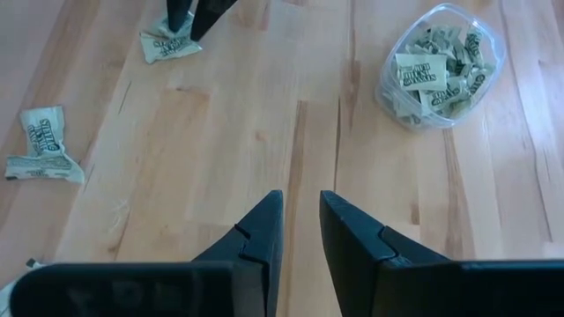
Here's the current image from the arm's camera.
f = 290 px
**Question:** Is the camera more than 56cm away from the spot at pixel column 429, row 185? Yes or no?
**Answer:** no

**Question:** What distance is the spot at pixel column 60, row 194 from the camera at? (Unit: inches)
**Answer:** Maybe 9.3in.

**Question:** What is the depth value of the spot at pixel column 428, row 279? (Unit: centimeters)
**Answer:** That's 4.5cm.

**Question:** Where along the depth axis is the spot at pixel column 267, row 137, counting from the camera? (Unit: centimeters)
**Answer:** Roughly 27.9cm.

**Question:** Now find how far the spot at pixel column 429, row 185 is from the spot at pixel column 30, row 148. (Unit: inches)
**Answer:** roughly 14.4in

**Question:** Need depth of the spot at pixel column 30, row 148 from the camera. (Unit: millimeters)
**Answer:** Estimated at 242mm.

